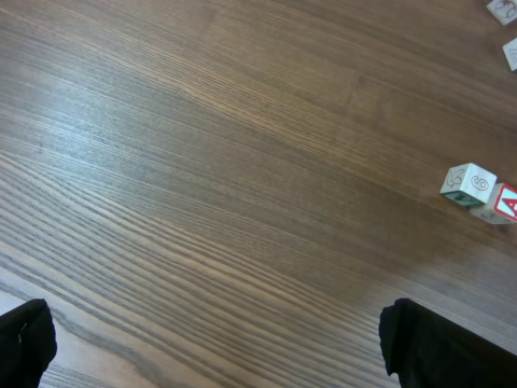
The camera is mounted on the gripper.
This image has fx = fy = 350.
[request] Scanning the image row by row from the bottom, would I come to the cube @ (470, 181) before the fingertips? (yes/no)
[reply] No.
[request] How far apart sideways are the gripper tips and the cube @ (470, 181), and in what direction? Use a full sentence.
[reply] The off-center distance of the cube @ (470, 181) from the gripper centerline is 9 inches right.
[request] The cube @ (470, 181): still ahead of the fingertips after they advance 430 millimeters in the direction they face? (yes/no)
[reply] No.
